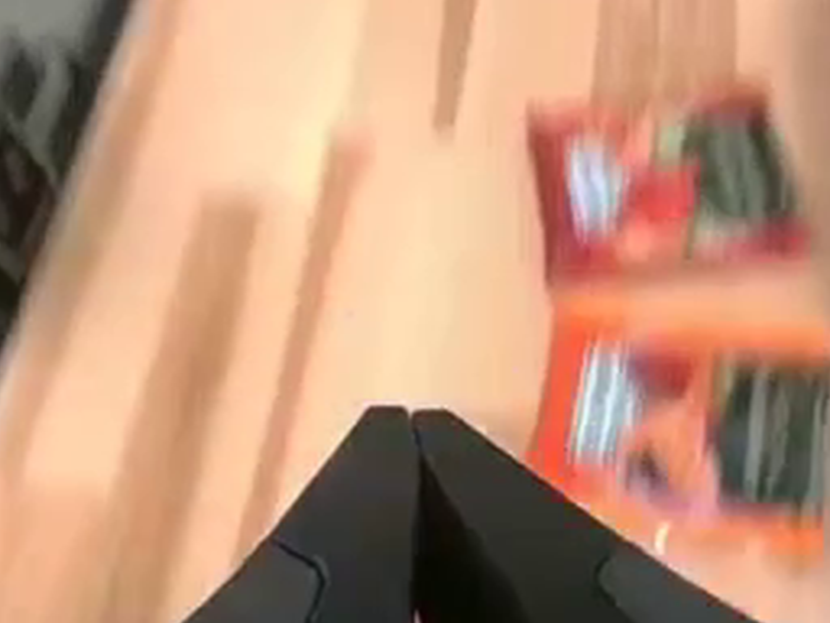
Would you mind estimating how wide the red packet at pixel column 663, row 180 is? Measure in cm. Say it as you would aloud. Seven centimetres
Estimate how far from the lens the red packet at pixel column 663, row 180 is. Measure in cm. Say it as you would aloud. Thirty-three centimetres
